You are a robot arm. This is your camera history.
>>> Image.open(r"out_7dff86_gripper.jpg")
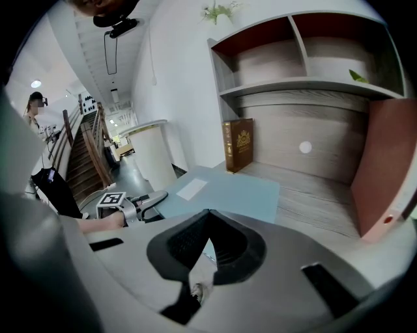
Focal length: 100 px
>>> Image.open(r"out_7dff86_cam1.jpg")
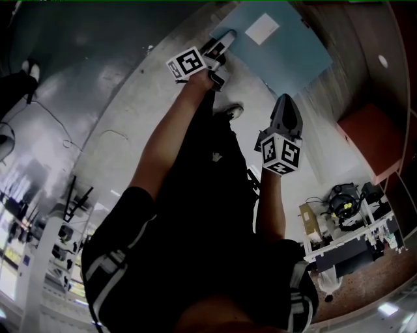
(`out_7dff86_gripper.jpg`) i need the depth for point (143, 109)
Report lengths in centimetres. 174.7 cm
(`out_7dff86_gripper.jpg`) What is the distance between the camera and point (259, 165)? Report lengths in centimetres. 45.4 cm
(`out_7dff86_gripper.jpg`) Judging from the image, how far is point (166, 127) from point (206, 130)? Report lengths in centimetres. 77.2 cm
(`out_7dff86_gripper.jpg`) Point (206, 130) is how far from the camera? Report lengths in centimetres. 68.4 cm
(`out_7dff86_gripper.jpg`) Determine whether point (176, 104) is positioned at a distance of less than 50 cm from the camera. No
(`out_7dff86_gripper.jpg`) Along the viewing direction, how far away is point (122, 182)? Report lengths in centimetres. 160.1 cm
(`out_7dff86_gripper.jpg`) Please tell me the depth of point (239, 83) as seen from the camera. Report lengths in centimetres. 36.9 cm
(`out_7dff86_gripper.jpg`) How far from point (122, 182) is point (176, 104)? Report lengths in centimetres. 196.3 cm
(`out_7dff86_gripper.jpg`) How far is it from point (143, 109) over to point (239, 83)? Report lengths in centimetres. 229.5 cm
